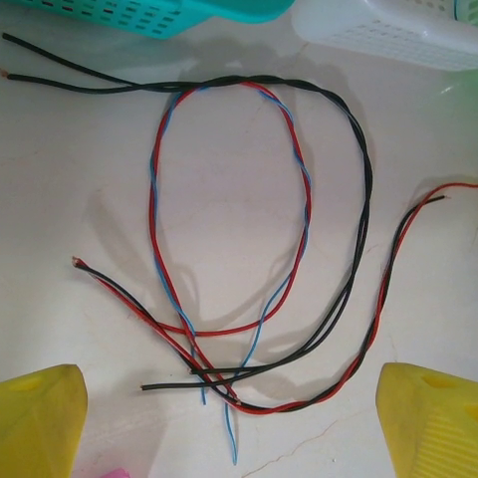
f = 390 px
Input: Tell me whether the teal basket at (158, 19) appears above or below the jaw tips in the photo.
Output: In the photo, the teal basket at (158, 19) is above the jaw tips.
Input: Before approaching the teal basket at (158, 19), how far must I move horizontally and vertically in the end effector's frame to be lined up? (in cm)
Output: The sideways and vertical offset from the gripper's axis to the teal basket at (158, 19) is 4.1 cm left and 8.9 cm up.
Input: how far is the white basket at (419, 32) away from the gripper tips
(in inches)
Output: About 9.1 in straight-line.
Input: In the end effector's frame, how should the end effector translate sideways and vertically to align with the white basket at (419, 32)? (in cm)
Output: The in-plane displacement from the gripper axis to the white basket at (419, 32) amounts to 11.0 cm right and 8.2 cm up.
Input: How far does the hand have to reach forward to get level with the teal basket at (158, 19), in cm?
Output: Looks like 18.5 cm.
